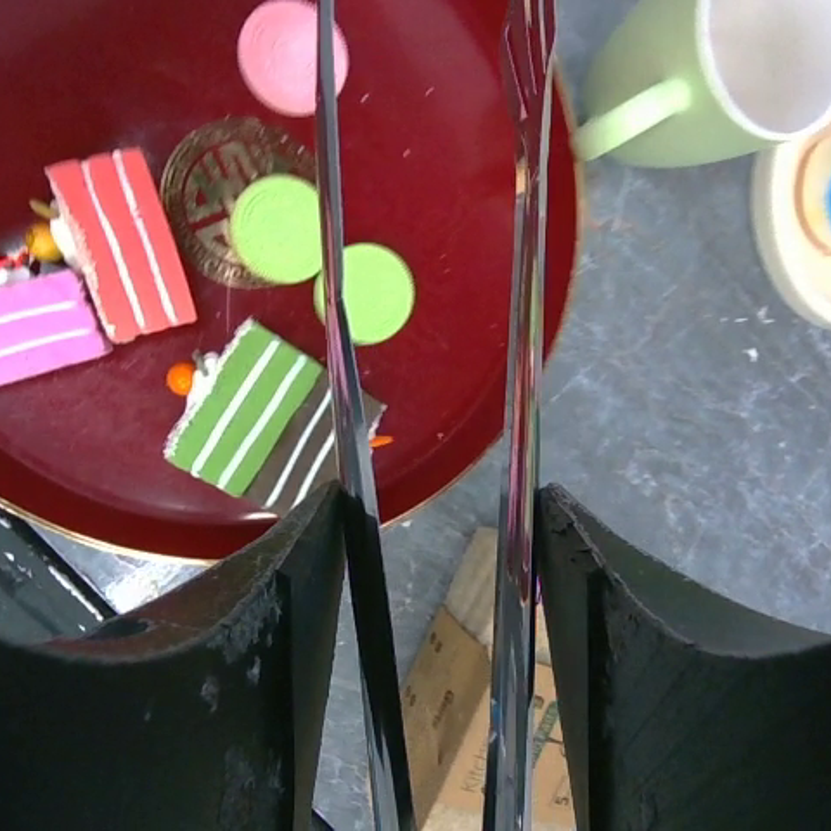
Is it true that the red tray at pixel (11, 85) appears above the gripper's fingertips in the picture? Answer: yep
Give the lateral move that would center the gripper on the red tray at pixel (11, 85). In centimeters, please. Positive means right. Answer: -16.1
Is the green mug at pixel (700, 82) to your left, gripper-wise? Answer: nope
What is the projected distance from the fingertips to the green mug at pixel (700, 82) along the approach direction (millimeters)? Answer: 177
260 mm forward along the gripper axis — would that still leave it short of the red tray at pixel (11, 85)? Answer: nope
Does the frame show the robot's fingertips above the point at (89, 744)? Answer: yep
